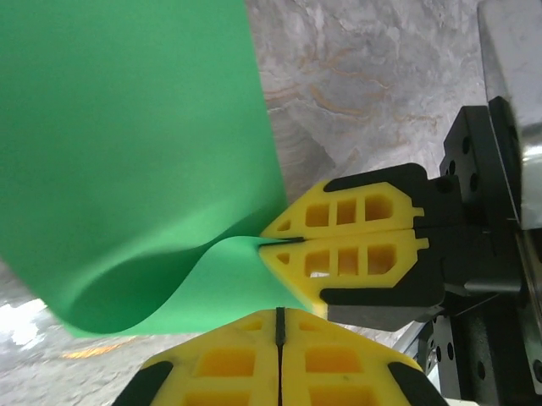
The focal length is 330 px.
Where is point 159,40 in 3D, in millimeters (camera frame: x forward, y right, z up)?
(98, -34, 48)

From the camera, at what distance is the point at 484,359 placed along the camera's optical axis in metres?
0.110

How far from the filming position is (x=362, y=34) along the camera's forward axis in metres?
0.159

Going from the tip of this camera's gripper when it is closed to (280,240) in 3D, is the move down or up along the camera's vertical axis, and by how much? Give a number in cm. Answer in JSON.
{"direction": "up", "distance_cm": 2.0}

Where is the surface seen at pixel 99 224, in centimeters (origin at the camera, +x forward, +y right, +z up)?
(10.0, -5.3, -0.6)

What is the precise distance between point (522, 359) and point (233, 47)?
0.138 meters

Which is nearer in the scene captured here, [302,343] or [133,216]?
[302,343]

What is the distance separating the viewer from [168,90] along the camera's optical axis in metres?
0.103

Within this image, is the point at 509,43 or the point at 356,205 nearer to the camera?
the point at 509,43

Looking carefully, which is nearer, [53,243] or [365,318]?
[53,243]

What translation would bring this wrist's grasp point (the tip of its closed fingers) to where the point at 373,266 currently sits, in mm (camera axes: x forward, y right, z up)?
(26, 34, 13)

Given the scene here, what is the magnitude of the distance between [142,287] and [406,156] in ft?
0.595

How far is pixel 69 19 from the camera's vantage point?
82 millimetres

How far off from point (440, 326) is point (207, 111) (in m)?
0.129

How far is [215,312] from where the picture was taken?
0.123 m

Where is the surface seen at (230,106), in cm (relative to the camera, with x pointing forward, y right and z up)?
(12.0, -1.6, 3.5)

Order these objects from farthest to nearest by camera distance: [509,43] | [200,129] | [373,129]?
[373,129]
[200,129]
[509,43]

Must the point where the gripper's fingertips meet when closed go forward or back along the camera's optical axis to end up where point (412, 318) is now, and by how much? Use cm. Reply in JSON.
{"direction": "forward", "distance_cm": 2.0}

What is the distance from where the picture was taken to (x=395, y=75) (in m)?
0.187

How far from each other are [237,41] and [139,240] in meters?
0.076

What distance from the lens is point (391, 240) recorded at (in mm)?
113

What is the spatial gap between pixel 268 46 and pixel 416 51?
0.116 metres

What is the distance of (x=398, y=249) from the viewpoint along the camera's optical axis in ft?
0.364

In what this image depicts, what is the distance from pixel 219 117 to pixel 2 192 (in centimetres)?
6.7

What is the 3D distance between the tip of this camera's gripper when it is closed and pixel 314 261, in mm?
41

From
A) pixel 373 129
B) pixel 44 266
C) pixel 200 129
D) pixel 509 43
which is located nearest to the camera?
pixel 509 43

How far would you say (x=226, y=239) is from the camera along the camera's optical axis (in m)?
0.133
